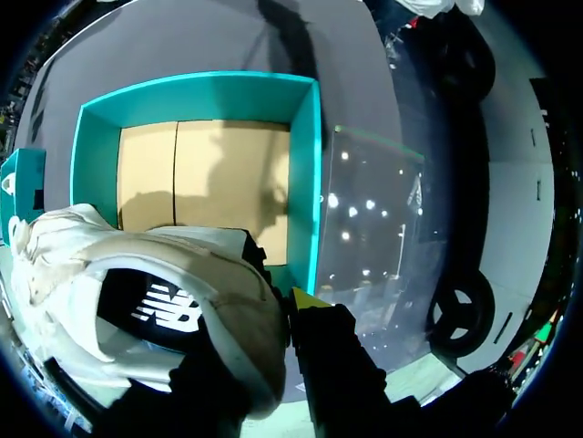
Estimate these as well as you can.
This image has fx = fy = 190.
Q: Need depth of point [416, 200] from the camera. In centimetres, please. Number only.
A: 42.3
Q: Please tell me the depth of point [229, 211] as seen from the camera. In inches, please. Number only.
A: 13.2
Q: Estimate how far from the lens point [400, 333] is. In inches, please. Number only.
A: 19.5
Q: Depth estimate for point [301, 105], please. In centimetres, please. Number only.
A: 25.4
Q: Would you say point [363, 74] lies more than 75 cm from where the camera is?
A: No
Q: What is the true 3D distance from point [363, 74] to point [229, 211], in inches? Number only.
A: 17.9
